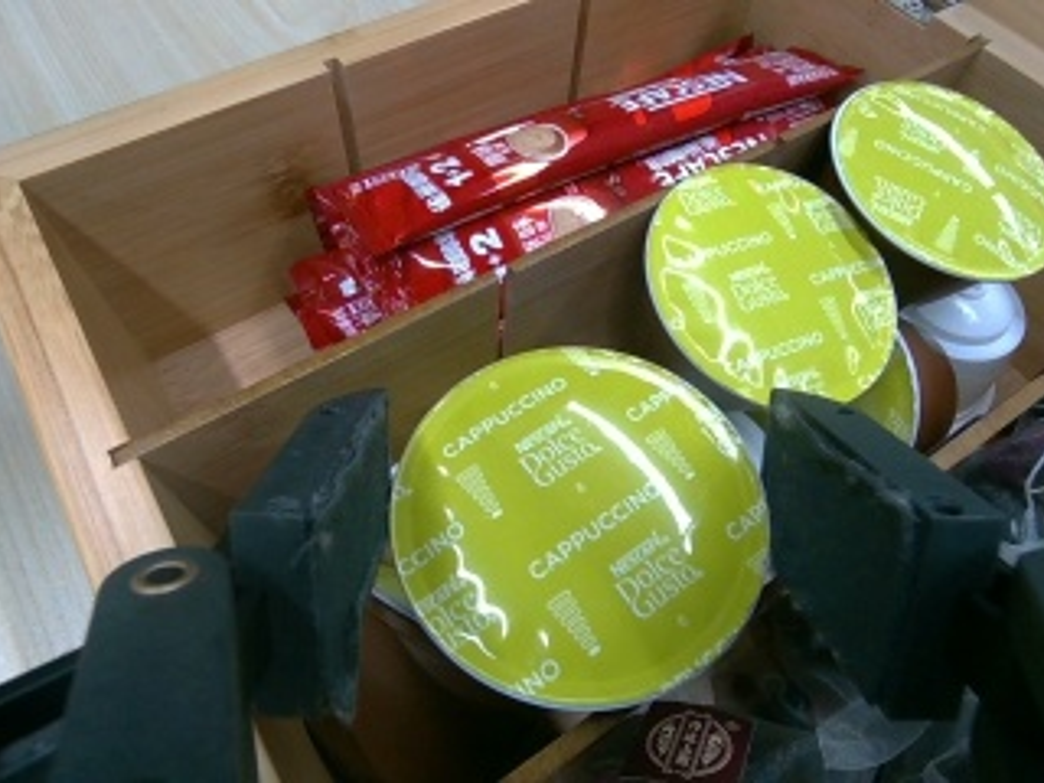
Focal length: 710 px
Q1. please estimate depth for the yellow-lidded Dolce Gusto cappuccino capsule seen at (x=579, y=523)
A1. ~0.097 m.

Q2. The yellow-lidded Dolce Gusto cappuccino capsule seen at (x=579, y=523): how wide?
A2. ~0.044 m.

